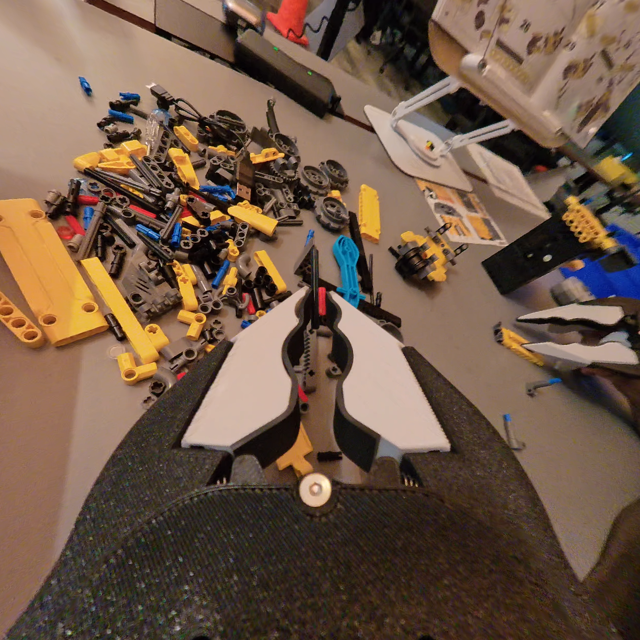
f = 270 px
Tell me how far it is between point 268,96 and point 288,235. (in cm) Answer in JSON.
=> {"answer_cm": 22.5}
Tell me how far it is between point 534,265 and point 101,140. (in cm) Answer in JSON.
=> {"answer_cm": 47.3}
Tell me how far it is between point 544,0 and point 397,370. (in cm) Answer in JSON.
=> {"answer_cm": 47.3}
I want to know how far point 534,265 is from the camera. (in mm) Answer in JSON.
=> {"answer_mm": 352}
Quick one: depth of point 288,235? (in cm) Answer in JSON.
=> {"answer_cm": 24.5}
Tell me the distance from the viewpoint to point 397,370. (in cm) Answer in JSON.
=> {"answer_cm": 8.5}
